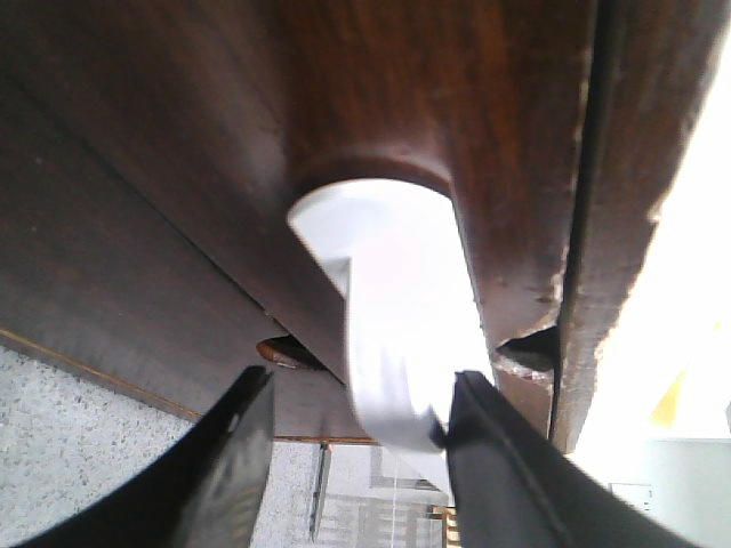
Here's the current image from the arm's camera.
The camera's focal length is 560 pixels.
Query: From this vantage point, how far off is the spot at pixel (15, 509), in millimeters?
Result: 214 mm
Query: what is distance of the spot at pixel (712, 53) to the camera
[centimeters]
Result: 7.2 cm
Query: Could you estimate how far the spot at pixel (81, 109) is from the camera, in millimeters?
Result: 88 mm
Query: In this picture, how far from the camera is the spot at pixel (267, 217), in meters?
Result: 0.111 m
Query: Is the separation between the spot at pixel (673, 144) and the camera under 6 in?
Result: yep
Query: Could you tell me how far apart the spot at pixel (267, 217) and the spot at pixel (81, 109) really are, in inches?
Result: 1.5 in
